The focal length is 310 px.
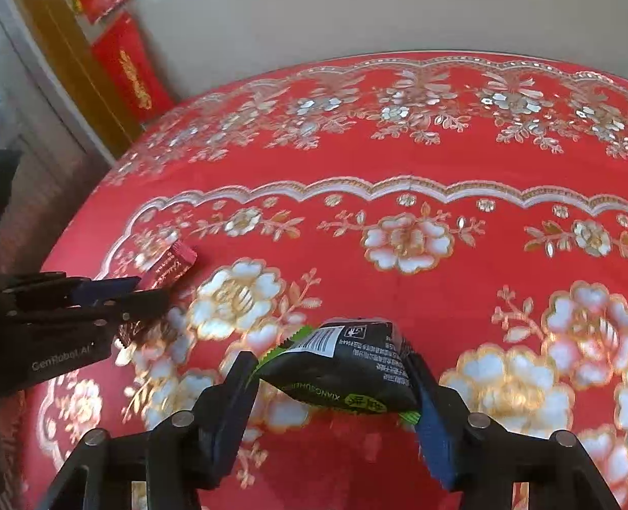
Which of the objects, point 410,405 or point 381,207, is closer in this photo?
point 410,405

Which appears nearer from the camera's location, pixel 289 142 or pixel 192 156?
pixel 289 142

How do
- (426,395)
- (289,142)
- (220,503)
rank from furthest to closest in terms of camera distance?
(289,142), (220,503), (426,395)

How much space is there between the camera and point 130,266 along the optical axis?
0.802ft

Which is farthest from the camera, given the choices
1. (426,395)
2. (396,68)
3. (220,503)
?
(396,68)

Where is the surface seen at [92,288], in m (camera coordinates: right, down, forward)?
(-0.150, 0.018, 0.174)

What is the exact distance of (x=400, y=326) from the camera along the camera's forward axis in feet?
0.465

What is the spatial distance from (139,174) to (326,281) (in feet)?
1.124

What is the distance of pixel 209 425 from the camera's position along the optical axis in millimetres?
72

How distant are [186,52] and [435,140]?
506 millimetres

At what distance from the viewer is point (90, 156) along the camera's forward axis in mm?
587

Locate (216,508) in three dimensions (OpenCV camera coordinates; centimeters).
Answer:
(-4.9, 12.0, 10.9)

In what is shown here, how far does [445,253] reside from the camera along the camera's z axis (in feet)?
0.520

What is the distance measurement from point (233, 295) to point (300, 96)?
0.893 ft

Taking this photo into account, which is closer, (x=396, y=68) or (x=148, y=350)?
(x=148, y=350)

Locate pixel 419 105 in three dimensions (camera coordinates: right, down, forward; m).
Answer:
(0.096, -0.143, 0.260)

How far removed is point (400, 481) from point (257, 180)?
0.233m

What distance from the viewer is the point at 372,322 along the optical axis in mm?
112

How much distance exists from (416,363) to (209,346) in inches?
4.64

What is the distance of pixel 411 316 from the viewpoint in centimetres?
14.3

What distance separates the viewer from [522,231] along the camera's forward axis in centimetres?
15.0

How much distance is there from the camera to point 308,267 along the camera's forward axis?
0.593ft

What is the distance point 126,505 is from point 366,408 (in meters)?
0.083
